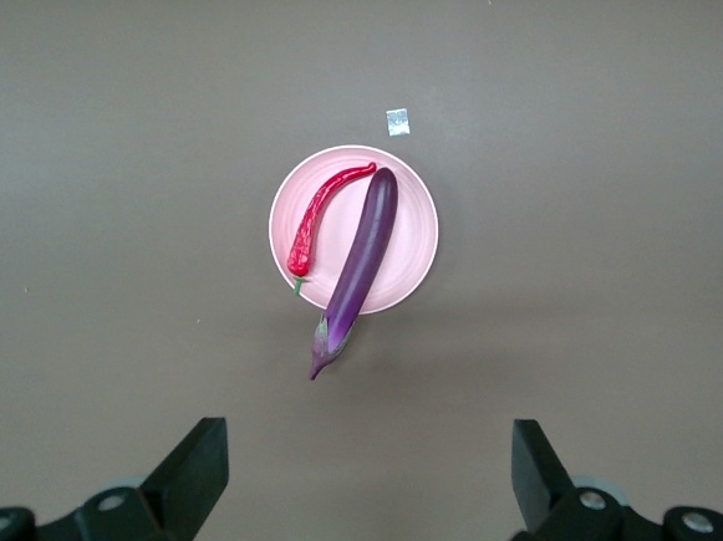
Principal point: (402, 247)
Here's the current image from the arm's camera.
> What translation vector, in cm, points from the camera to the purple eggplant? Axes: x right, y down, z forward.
(-2.5, -4.5, 54.6)
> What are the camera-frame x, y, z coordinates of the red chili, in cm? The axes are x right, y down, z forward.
(-11.8, 1.2, 55.9)
